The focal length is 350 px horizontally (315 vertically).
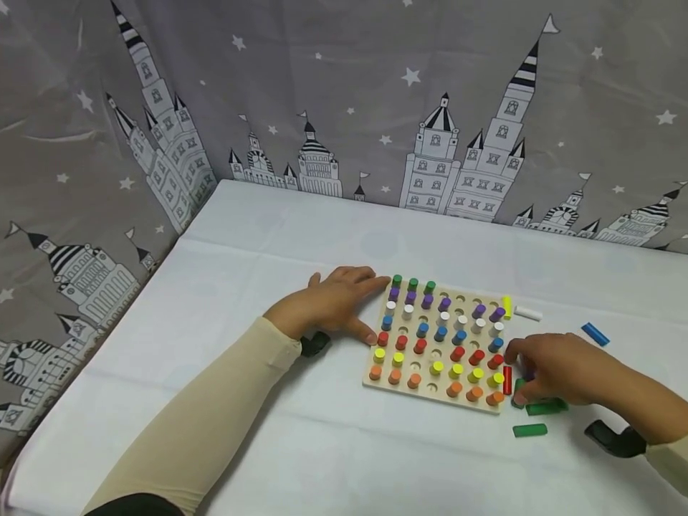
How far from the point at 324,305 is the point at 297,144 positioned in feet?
1.104

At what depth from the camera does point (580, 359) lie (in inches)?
14.93

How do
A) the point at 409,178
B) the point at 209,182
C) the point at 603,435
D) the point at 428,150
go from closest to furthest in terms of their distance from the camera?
1. the point at 603,435
2. the point at 428,150
3. the point at 409,178
4. the point at 209,182

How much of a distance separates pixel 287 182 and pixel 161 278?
301mm

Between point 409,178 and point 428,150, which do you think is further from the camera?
point 409,178

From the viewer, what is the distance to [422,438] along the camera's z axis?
0.436m

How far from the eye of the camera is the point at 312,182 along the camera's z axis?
69.2cm

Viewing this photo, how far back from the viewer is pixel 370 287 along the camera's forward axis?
1.700 feet

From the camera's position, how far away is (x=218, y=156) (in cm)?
71.9

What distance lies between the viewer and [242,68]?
530 millimetres

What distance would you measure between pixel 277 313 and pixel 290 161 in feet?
1.181

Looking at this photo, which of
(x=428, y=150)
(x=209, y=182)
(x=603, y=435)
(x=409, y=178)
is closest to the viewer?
(x=603, y=435)

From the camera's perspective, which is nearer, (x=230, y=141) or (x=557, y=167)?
(x=557, y=167)

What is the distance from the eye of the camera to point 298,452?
430mm

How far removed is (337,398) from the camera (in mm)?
461

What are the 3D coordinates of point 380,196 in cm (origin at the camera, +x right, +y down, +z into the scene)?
(7.3, -13.5, 68.3)

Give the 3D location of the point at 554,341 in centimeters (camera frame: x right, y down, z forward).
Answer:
(27.2, 12.1, 42.5)

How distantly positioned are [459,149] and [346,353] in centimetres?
40.4

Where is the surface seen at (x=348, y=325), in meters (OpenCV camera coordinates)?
(0.007, 0.103, 0.475)

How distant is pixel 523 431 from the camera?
0.430 meters

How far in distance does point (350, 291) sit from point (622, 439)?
0.363 m

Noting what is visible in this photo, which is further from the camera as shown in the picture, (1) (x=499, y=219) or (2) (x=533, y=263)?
(1) (x=499, y=219)

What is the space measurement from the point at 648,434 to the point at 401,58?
565 millimetres
